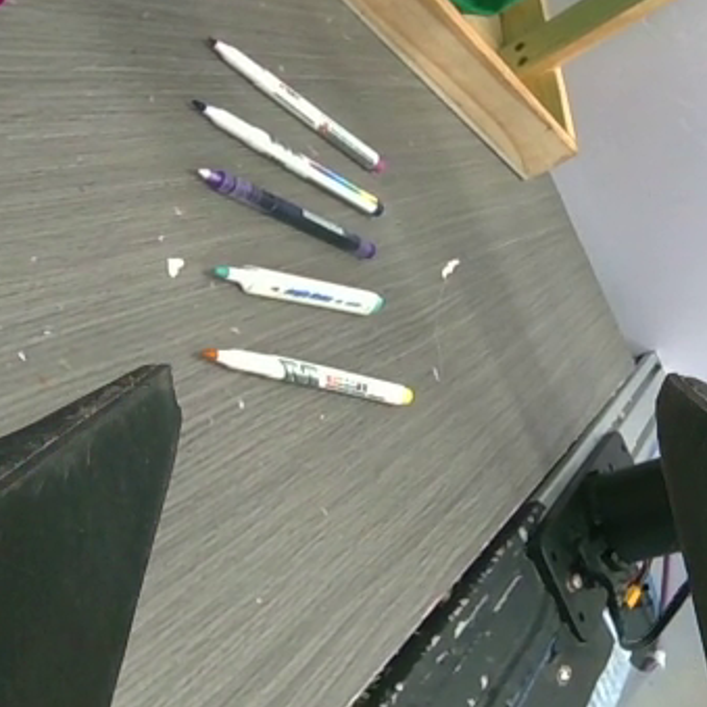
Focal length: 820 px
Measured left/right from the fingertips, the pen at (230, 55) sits 9.9 cm to the left.
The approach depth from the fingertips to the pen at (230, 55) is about 27.4 cm.
